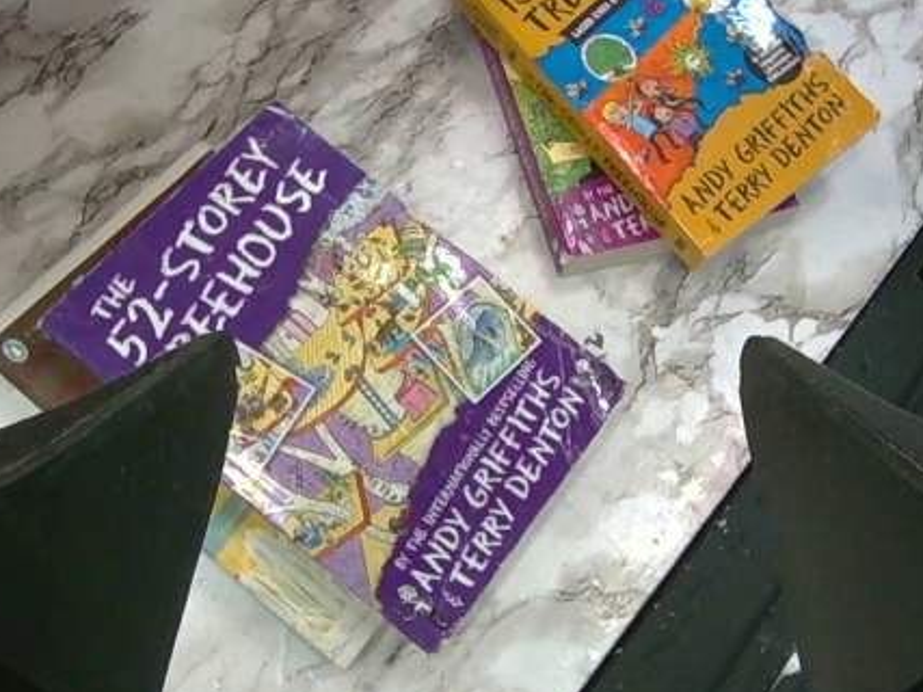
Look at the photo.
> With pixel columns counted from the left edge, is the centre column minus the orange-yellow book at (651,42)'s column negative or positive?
negative
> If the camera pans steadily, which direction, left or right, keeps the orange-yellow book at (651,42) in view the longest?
right
